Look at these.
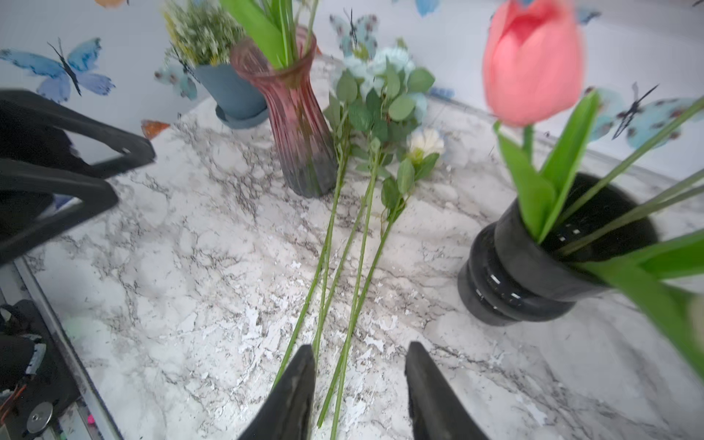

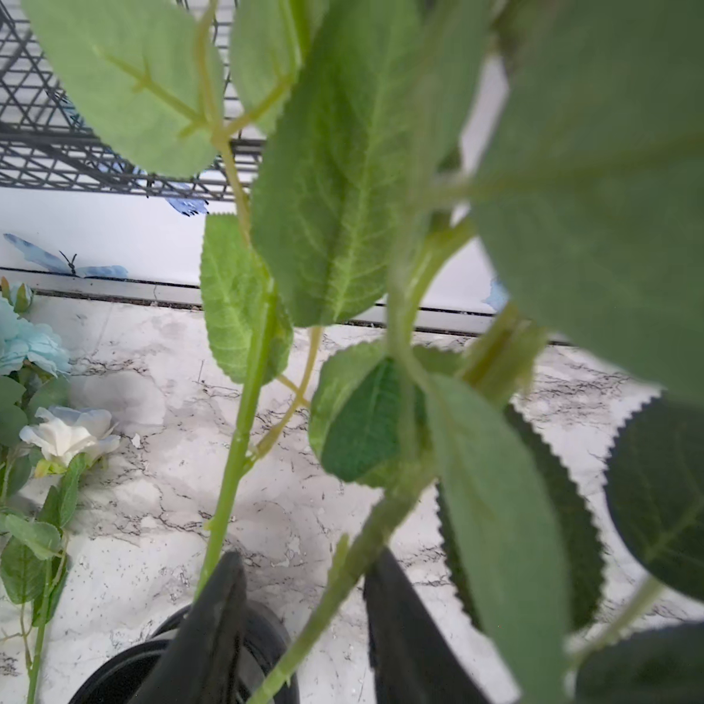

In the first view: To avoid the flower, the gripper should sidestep left.
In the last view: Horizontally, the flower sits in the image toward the left.
